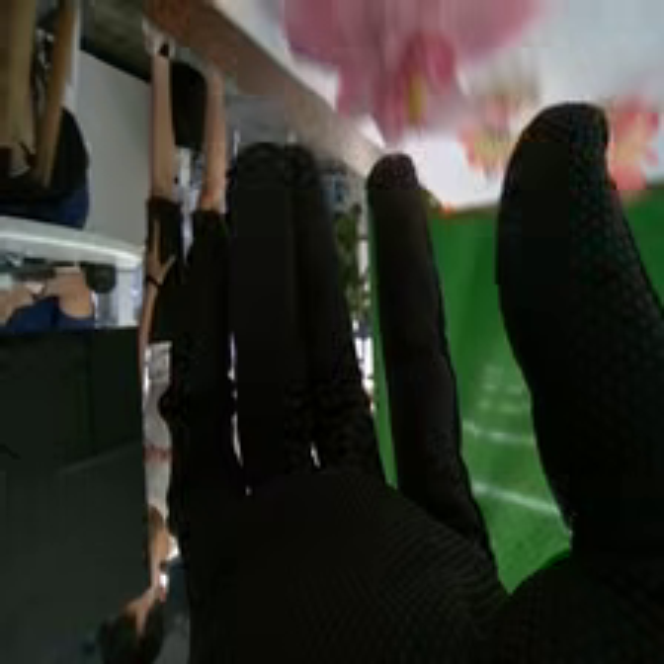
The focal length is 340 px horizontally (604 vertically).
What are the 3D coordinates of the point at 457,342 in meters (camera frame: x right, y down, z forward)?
(0.448, 0.027, 1.221)

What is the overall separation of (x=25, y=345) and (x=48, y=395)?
0.065 meters

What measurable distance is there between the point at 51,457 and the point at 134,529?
0.627 ft

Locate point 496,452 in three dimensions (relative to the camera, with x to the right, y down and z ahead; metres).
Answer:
(0.561, 0.240, 1.159)

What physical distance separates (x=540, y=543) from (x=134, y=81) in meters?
2.186

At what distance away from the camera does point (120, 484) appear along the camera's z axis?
744 millimetres

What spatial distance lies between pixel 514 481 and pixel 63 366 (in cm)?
127.2

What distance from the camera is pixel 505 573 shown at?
3.780ft

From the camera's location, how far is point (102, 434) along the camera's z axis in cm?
71.8

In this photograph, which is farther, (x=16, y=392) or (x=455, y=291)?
(x=455, y=291)

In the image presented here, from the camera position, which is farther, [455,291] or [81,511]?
[455,291]

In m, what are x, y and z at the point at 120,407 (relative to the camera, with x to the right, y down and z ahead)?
(-0.486, 0.099, 0.750)

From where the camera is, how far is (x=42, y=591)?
62.5 cm

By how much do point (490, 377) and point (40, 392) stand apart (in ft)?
4.038

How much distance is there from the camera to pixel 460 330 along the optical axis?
3.992ft

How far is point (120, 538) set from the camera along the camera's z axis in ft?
2.422

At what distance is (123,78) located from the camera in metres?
1.704

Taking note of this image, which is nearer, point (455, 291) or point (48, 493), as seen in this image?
point (48, 493)

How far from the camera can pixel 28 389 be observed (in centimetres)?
62.0

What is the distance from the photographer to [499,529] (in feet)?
3.803

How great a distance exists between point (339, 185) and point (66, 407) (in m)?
2.518
